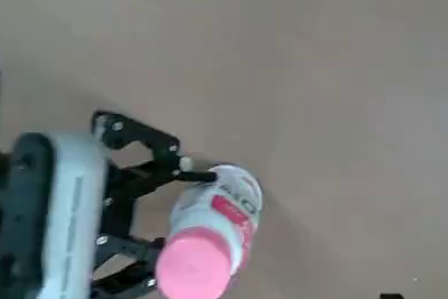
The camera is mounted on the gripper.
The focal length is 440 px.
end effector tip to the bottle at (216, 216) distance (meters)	0.108
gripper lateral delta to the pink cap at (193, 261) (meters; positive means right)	-0.035
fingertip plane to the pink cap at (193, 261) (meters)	0.069
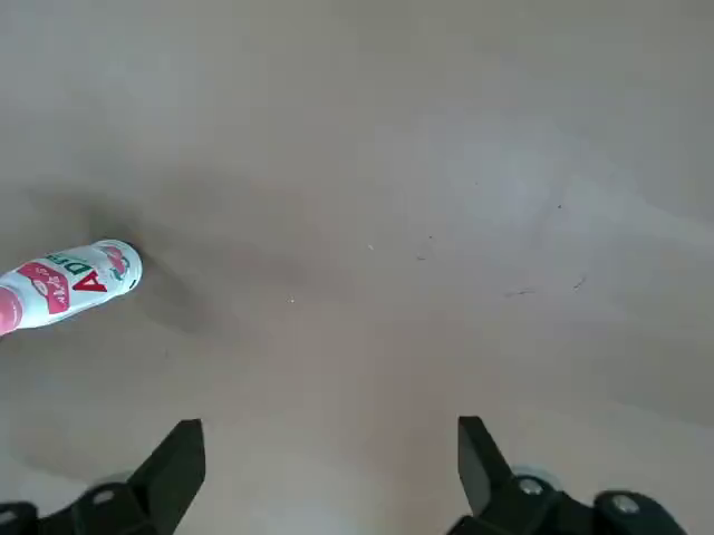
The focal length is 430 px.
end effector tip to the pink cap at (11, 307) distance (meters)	0.314
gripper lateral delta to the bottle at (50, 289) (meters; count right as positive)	-0.258
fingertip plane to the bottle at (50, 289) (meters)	0.216
